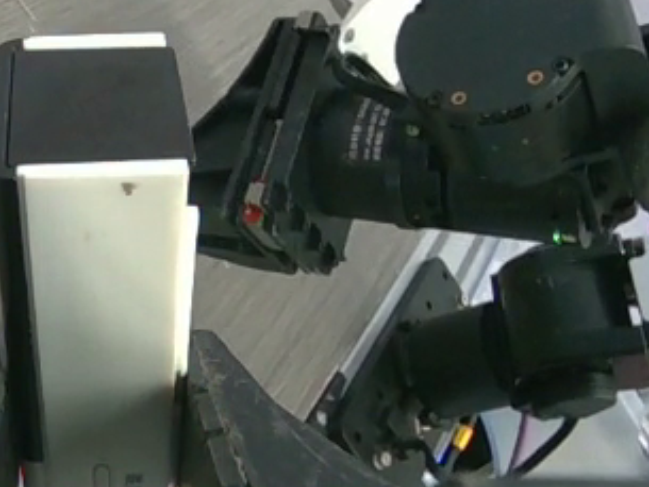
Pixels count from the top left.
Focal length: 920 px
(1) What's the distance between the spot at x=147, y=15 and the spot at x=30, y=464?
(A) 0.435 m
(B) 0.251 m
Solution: A
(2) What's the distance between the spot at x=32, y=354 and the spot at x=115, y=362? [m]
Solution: 0.010 m.
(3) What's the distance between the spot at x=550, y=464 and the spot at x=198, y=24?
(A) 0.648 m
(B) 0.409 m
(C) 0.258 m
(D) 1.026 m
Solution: B
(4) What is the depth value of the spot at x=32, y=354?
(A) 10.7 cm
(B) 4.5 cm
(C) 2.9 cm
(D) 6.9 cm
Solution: A
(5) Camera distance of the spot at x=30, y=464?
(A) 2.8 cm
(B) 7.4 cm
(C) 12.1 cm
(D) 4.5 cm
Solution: C
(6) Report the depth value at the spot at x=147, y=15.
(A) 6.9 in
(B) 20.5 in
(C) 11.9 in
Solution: B
